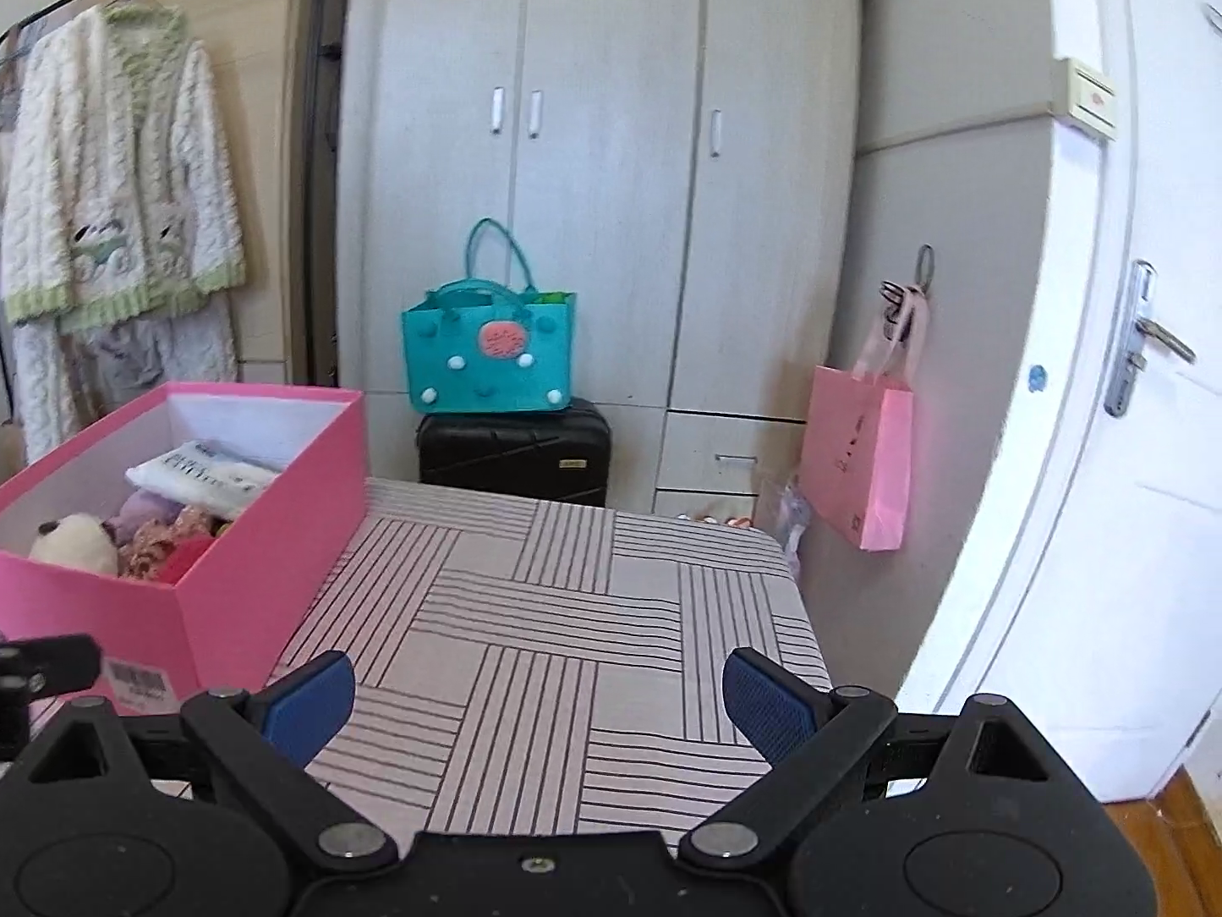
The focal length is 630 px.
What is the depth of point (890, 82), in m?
0.845
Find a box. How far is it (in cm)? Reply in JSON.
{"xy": [242, 557], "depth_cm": 29.5}
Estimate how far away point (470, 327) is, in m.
1.008
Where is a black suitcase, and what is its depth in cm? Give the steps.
Pixel: (517, 451)
Edge pixels: (417, 430), (611, 456)
Apparent span = √((611 − 417)² + (456 − 430)²) = 196 px
True span ≈ 33.7 cm
Distance from the camera = focal length × true span / apparent span = 630 × 33.7 / 196 = 108.3 cm
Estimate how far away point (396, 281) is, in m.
1.137
